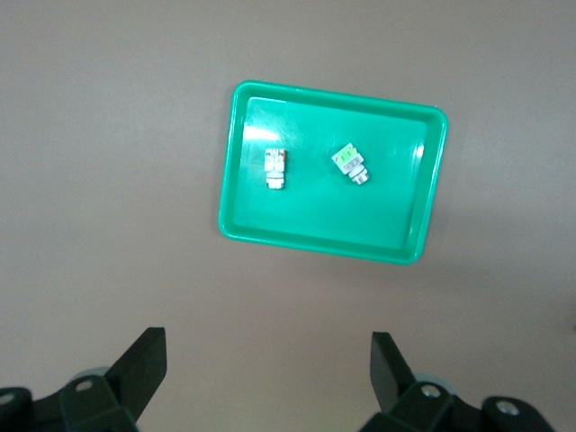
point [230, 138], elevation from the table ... 0.8 inches
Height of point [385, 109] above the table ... 0.7 inches
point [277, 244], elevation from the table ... 0.8 inches
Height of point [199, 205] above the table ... 0.0 inches
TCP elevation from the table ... 17.0 inches
